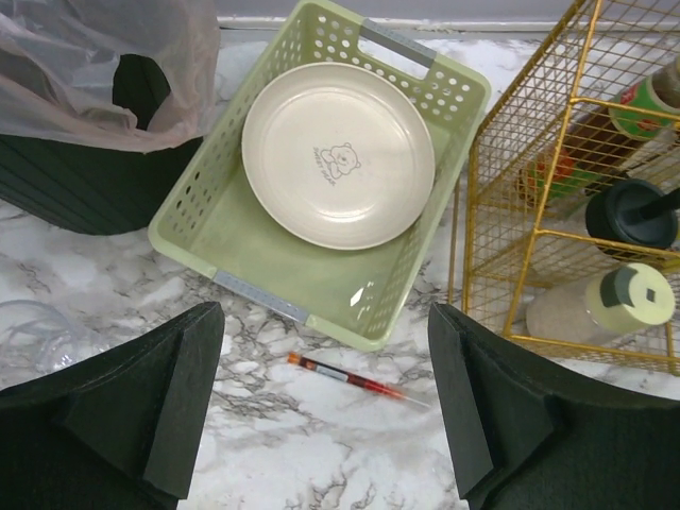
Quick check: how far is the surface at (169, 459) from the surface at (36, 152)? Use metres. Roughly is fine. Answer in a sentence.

In the real scene, the surface at (169, 459) and the surface at (36, 152) are separated by 0.21 metres, point to point.

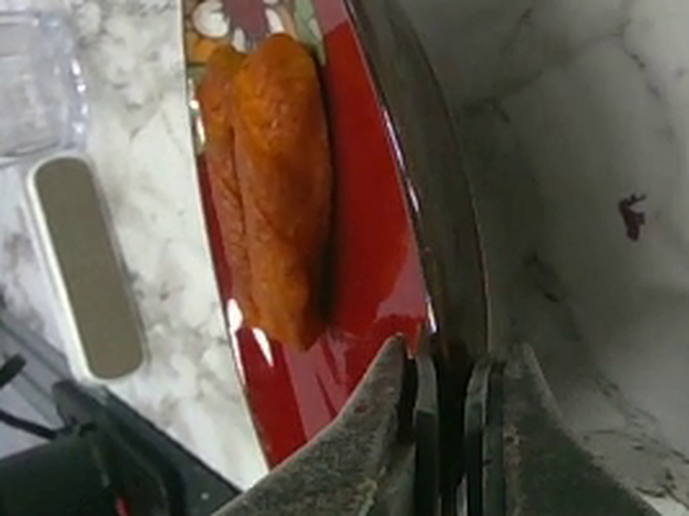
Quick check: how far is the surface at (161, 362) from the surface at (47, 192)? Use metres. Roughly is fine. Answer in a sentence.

In the real scene, the surface at (161, 362) and the surface at (47, 192) are separated by 0.09 metres, point to point.

